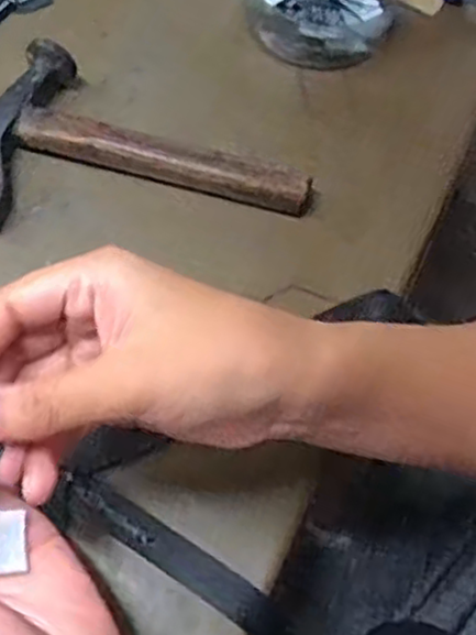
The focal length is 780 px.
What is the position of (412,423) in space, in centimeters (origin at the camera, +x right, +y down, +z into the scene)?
(6.7, 3.9, 32.0)

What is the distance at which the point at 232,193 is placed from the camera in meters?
0.43

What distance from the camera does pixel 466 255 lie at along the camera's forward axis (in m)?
0.81

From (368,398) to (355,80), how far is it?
0.26 m

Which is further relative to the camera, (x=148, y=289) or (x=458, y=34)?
(x=458, y=34)

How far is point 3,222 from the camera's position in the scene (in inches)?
16.49

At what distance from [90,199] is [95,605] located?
0.745ft

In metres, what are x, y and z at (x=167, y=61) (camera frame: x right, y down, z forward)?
(-0.045, -0.167, 0.491)

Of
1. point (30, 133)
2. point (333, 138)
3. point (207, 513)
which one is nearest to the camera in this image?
point (207, 513)

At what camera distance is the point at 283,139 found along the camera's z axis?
1.572 ft

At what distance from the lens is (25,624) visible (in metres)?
0.24

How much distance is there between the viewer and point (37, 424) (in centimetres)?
25.3

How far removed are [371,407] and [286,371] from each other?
0.05 metres

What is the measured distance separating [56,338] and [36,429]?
0.158 feet

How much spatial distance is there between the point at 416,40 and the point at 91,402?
365mm

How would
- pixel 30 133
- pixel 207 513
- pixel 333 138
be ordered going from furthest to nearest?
pixel 333 138 > pixel 30 133 > pixel 207 513

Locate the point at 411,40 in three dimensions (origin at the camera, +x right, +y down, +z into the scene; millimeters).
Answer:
(114, -181, 502)

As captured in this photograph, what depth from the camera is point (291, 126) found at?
1.576 ft

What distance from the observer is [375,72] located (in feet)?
1.60

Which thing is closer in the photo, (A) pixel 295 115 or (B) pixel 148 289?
(B) pixel 148 289

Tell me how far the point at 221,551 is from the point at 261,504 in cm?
2.8

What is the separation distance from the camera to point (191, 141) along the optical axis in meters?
0.47

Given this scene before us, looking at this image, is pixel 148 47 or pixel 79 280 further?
pixel 148 47
